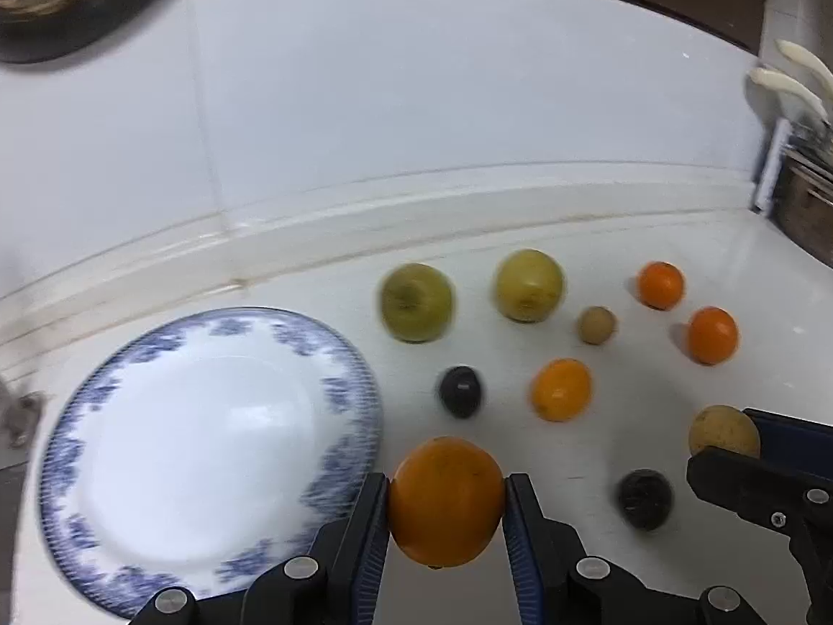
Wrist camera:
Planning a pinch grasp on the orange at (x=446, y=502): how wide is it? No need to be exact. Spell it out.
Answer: Three centimetres.
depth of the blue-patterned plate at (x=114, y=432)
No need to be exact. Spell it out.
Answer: Twenty-one centimetres.
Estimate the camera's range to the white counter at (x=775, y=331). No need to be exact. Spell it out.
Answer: Thirty-one centimetres.
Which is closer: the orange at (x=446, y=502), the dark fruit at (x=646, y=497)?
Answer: The orange.
